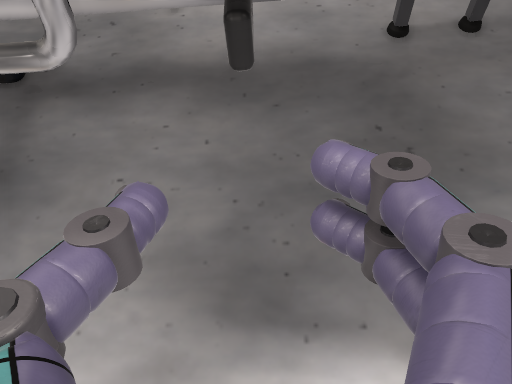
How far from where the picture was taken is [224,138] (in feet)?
3.684

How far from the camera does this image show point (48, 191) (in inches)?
41.91

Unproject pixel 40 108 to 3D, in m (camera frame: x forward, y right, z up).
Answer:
(1.223, -0.626, 0.242)

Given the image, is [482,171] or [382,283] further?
[482,171]

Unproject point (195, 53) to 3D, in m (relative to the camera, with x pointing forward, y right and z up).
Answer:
(1.311, -0.188, 0.431)

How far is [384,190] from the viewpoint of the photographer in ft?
0.247

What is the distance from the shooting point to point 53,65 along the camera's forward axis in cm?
14.2

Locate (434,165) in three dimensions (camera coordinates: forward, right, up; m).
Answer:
(1.038, 0.440, 0.065)

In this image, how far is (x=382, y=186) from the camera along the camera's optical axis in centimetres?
7.5

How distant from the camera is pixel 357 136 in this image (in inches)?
43.30

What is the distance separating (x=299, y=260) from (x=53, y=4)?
2.757 feet

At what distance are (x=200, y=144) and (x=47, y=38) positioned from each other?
0.988 meters

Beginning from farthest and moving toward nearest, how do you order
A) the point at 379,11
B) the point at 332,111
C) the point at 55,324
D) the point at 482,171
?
the point at 379,11 > the point at 332,111 > the point at 482,171 > the point at 55,324

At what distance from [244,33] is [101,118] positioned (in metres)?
1.165

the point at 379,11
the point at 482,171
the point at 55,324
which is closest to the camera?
the point at 55,324

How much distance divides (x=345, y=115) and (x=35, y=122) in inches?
34.23

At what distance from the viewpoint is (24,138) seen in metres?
1.165

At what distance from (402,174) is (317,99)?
1.143 meters

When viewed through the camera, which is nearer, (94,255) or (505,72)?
(94,255)

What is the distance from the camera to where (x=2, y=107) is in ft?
4.051

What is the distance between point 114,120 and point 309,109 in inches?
21.46

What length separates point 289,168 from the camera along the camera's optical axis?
1.059 metres

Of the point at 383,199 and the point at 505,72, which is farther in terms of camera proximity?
the point at 505,72
